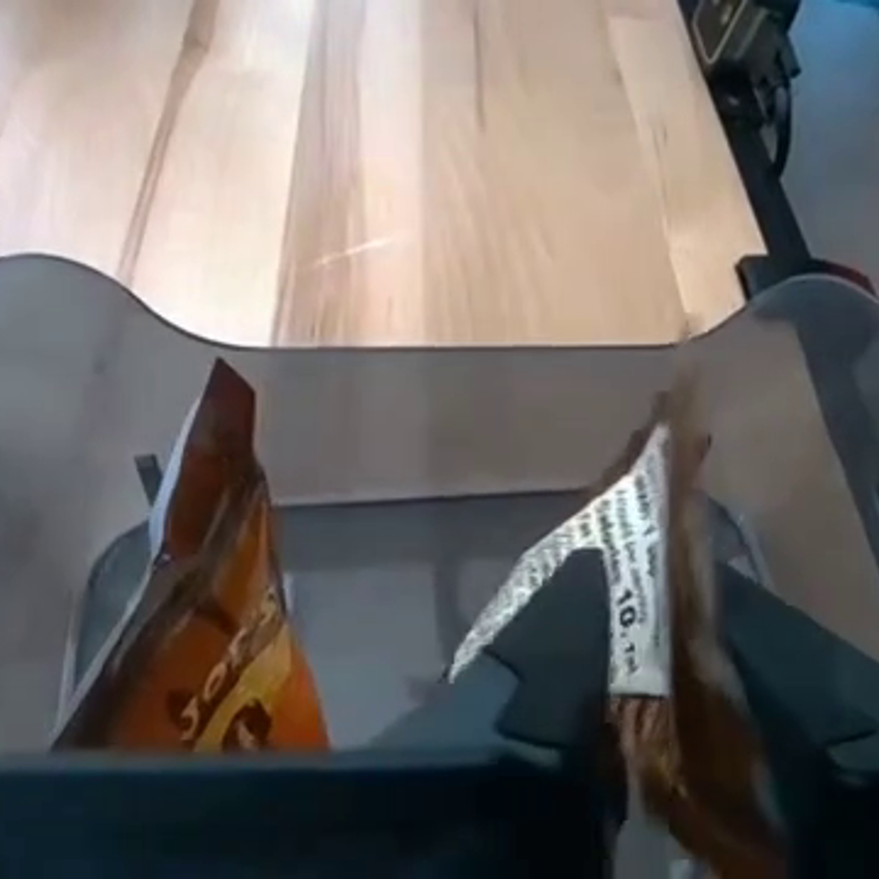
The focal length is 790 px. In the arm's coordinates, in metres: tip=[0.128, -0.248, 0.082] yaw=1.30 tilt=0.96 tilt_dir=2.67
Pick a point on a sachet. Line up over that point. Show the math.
Sachet: pixel (631, 614)
Spot straight below the gripper: (631, 585)
Error right in the image: about -0.007 m
Error up in the image: about -0.011 m
Image right, in the arm's axes = (cos(yaw), sin(yaw)) = (cos(1.30), sin(1.30)) = (0.267, 0.964)
Image up, in the arm's axes = (-sin(yaw), cos(yaw)) = (-0.964, 0.267)
Move = error right * image right + error up * image up = -0.007 * (0.267, 0.964) + (-0.011) * (-0.964, 0.267) = (0.009, -0.010) m
Target = tip + move = (0.128, -0.248) + (0.009, -0.010) = (0.137, -0.258) m
Distance to move = sqrt(0.009^2 + (-0.010)^2) = 0.013 m
Lined up before the move (within 0.02 m)? 0.013 < 0.02, so yes
